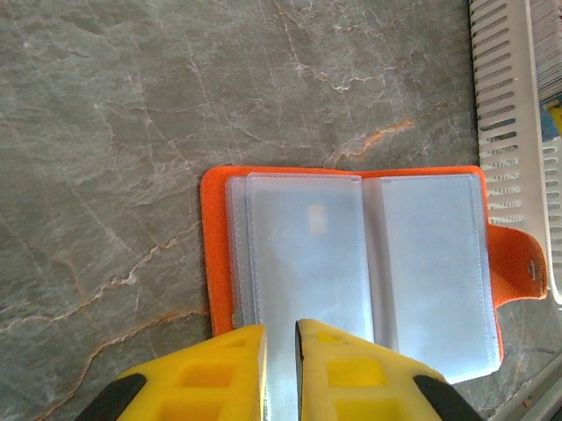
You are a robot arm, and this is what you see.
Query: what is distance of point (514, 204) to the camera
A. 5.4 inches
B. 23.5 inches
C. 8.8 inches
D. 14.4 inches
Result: C
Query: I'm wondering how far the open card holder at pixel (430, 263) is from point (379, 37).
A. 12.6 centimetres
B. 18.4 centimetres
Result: A
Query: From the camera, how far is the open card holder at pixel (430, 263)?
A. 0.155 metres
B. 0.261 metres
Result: A
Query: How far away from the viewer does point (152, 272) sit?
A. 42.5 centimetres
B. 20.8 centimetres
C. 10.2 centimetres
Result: C
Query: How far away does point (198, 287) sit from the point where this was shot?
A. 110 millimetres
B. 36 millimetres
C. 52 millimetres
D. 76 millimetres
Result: A
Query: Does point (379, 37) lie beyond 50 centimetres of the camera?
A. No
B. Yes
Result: A
